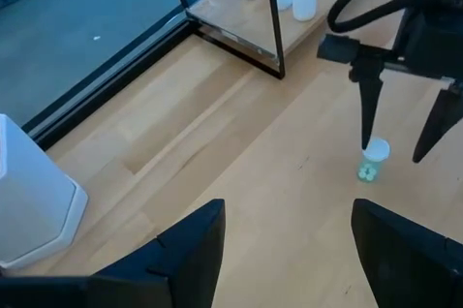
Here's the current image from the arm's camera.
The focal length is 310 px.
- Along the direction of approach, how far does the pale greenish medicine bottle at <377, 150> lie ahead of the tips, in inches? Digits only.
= 8.5
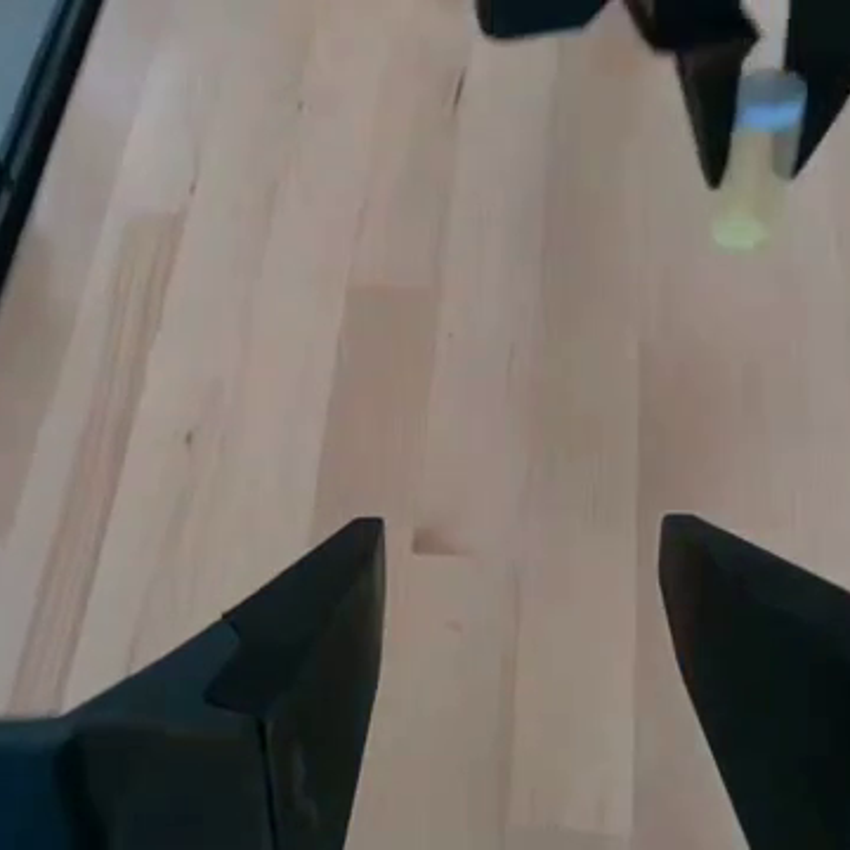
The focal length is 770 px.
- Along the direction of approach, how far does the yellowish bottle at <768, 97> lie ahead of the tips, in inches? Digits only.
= 6.6
